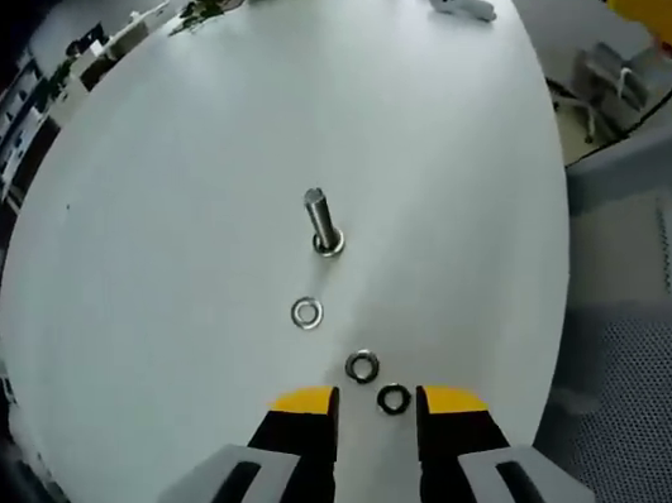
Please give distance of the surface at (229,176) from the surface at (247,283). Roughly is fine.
9 cm
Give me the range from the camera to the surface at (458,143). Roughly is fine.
19 cm
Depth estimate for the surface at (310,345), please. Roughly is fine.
15 cm
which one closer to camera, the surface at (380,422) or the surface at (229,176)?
the surface at (380,422)
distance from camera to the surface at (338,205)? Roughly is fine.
18 cm
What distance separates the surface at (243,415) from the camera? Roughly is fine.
14 cm
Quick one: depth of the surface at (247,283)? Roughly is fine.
17 cm
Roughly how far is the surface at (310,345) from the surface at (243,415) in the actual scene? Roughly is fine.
7 cm
